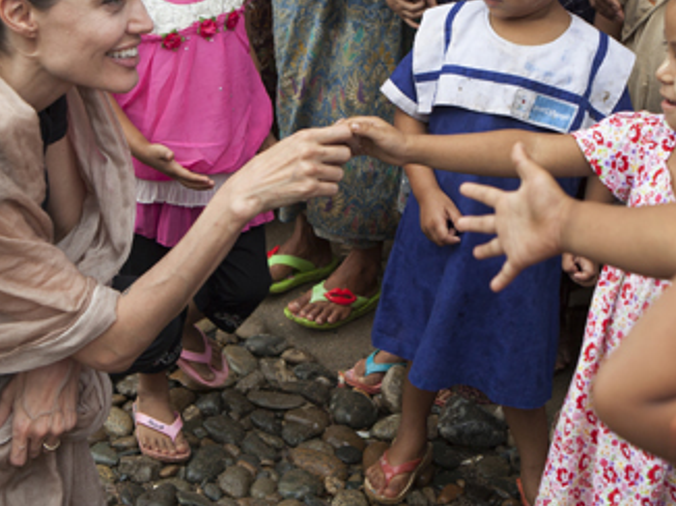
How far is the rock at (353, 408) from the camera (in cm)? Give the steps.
Edges: (329, 408), (377, 408)
True span ≈ 14.7 cm
Span in the image = 377 − 329 = 48 px
Focal length ≈ 1150 px
Distance = focal length × true span / span in the image = 1150 × 14.7 / 48 = 352.2 cm
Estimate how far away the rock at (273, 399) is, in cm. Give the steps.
Edges: (246, 394), (306, 402)
True span ≈ 18.8 cm
Span in the image = √((306 − 246)² + (402 − 394)²) = 61 px
Distance = focal length × true span / span in the image = 1150 × 18.8 / 61 = 354.4 cm
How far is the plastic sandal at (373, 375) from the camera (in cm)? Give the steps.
Edges: (355, 390), (401, 358)
True span ≈ 17.7 cm
Span in the image = √((401 − 355)² + (390 − 358)²) = 56 px
Distance = focal length × true span / span in the image = 1150 × 17.7 / 56 = 363.5 cm
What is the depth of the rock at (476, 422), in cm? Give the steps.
Edges: (437, 429), (506, 429)
True span ≈ 20.3 cm
Span in the image = 506 − 437 = 69 px
Distance = focal length × true span / span in the image = 1150 × 20.3 / 69 = 338.3 cm
